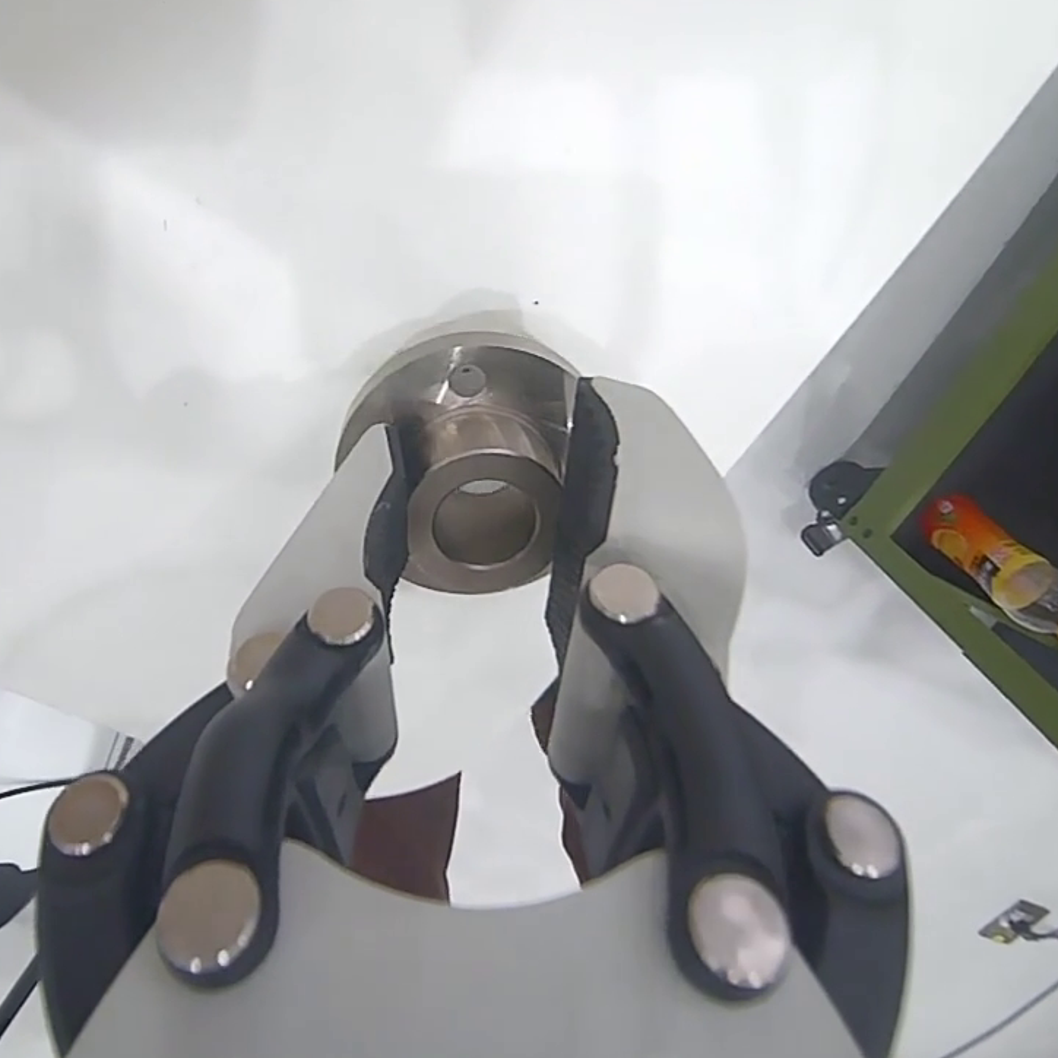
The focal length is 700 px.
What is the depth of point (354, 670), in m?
0.081
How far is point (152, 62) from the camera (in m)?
0.116
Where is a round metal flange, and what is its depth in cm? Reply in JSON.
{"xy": [480, 406], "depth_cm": 12.5}
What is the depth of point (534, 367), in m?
0.129
